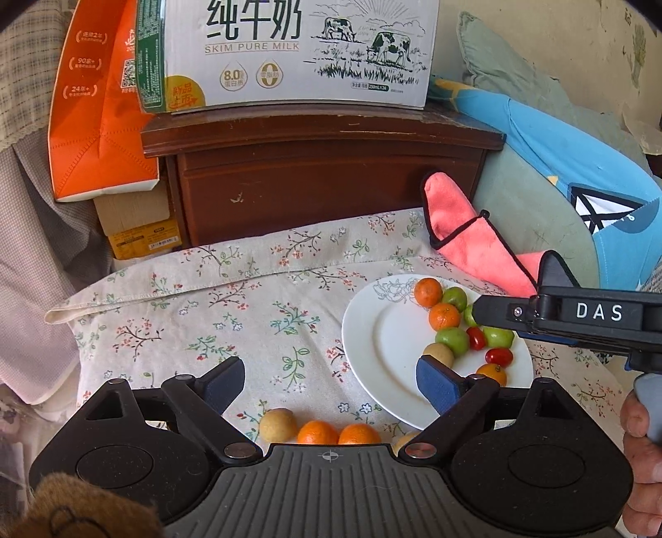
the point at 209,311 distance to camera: 30.7 cm
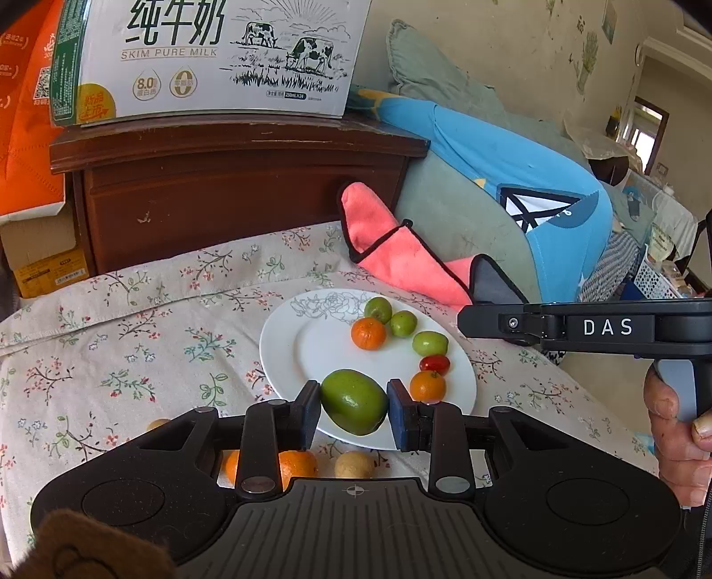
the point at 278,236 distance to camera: 38.5 cm
